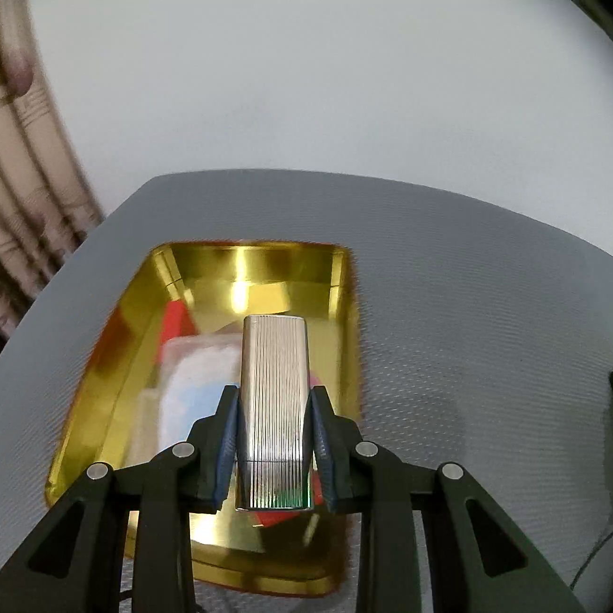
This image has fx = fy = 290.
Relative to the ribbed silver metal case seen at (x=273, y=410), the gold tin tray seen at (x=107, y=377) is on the left in the image.
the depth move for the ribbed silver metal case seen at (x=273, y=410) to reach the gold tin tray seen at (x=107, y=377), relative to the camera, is farther
